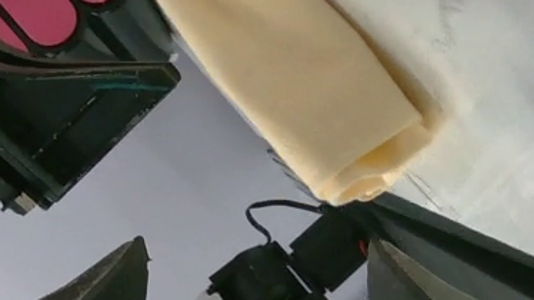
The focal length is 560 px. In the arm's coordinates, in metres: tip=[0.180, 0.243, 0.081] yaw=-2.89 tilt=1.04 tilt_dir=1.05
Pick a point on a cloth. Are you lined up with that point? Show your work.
Cloth: pixel (281, 53)
Spot straight below the gripper: (460, 71)
Gap right in the image ≈ -0.043 m
Gap up in the image ≈ -0.043 m, after correcting for the viewing angle (in raw pixels, the point is above the landing spot)
Image right, in the arm's axes = (cos(yaw), sin(yaw)) = (cos(-2.89), sin(-2.89)) = (-0.969, -0.249)
Image up, in the arm's axes = (-sin(yaw), cos(yaw)) = (0.249, -0.969)
Move = gap right × image right + gap up × image up = -0.043 × (-0.969, -0.249) + (-0.043) × (0.249, -0.969) = (0.031, 0.052) m
New position = tip + move = (0.180, 0.243) + (0.031, 0.052) = (0.211, 0.295) m
Length of the move = √(0.031² + 0.052²) = 0.061 m
Lined up (within 0.02 m)? 0.061 ≥ 0.02, so no
